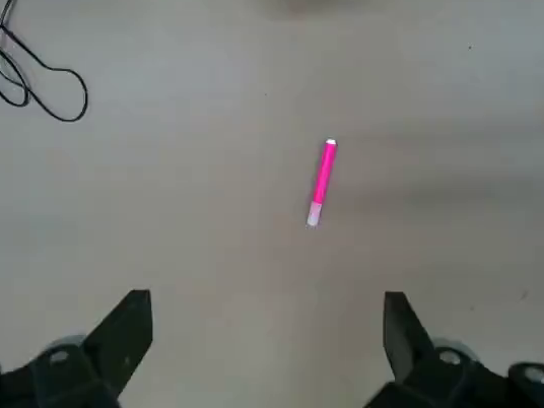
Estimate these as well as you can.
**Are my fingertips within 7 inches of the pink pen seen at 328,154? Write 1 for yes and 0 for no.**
0

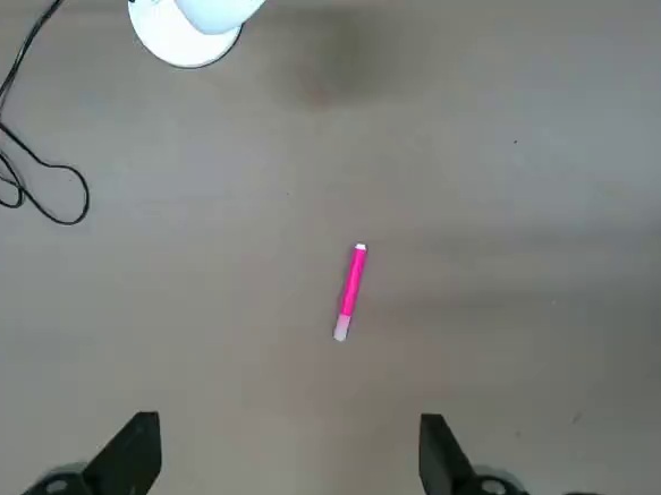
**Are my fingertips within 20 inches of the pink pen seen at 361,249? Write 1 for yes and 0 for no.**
1

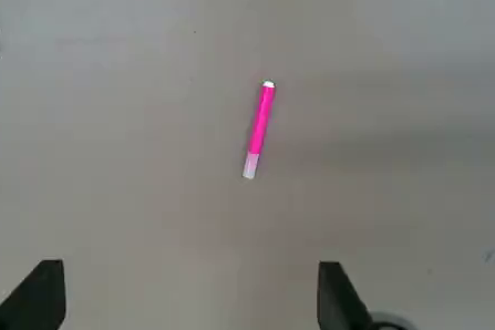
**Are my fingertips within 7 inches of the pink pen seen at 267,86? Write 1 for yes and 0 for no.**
0

